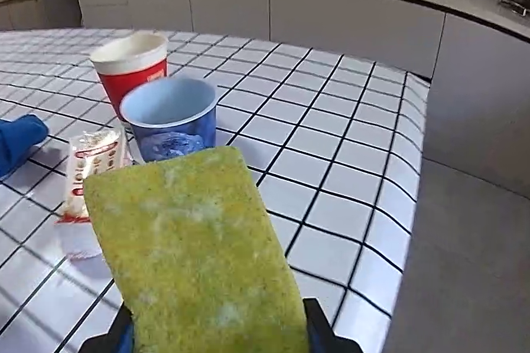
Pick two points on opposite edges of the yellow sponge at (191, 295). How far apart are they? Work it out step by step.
Actual size ≈ 5.3 cm
Opposite edges: (129, 308), (293, 276)
Size in the image = √((293 - 129)² + (308 - 276)²) = 167 px
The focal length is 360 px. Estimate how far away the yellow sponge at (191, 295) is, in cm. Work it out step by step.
Distance from the camera = focal length × actual size / size in the image = 360 × 5.3 / 167 = 11.4 cm
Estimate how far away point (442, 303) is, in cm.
107.1
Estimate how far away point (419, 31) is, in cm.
117.2
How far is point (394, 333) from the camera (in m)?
1.027
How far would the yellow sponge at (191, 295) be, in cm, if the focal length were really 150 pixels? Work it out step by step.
Distance from the camera = focal length × actual size / size in the image = 150 × 5.3 / 167 = 4.8 cm
